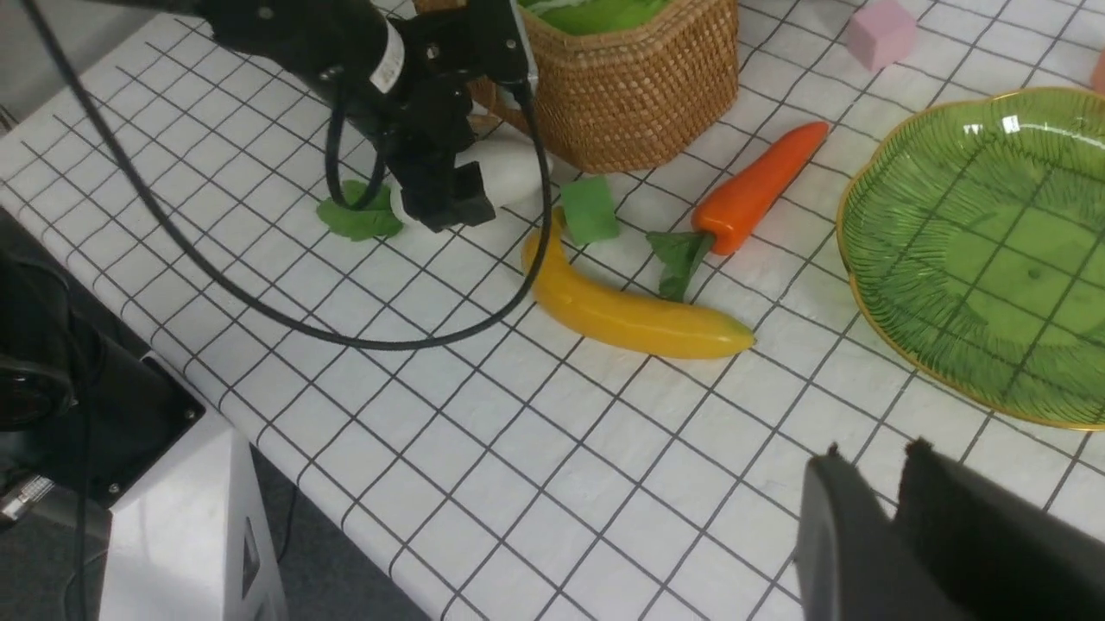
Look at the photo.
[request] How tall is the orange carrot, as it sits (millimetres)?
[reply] 35
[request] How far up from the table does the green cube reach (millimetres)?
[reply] 33
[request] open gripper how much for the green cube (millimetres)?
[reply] 37
